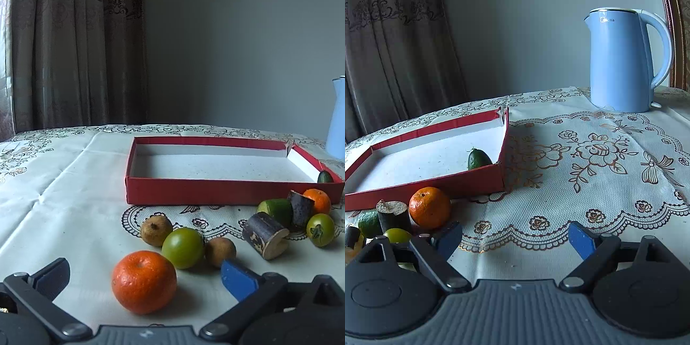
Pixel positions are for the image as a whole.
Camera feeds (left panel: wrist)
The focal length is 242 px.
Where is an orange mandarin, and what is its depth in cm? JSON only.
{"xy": [144, 281], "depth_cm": 14.3}
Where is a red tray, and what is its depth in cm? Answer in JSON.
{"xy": [218, 190], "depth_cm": 26.5}
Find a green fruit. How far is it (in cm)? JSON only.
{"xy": [276, 206], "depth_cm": 22.1}
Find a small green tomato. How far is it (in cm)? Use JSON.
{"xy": [321, 229], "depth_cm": 19.4}
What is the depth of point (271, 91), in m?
0.97
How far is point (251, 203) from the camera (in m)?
0.27
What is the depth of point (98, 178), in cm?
34.7
